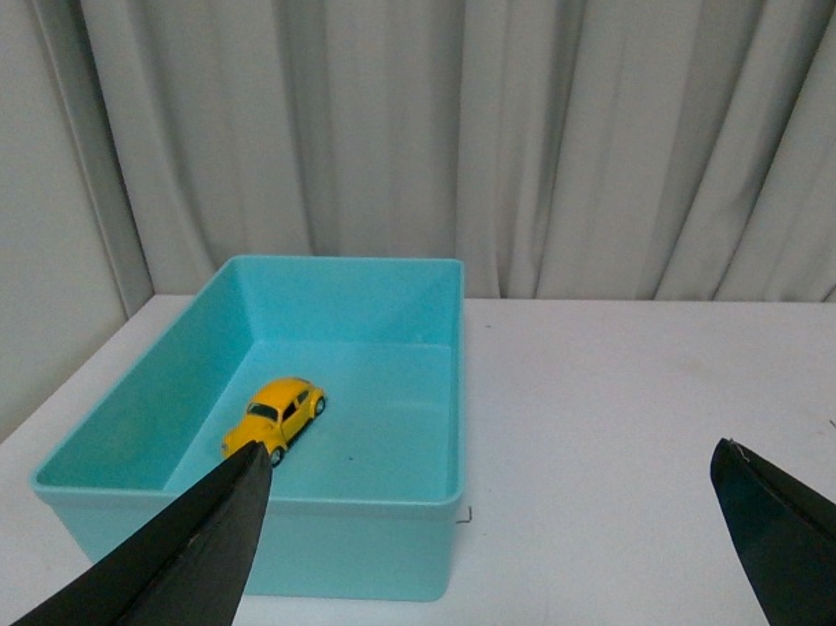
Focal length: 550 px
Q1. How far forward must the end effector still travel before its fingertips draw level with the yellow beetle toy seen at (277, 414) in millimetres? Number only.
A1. 259

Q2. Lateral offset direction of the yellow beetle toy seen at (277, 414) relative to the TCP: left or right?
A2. left

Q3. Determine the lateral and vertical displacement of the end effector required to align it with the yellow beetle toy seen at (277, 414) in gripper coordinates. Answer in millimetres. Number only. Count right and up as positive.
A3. [-129, -201]

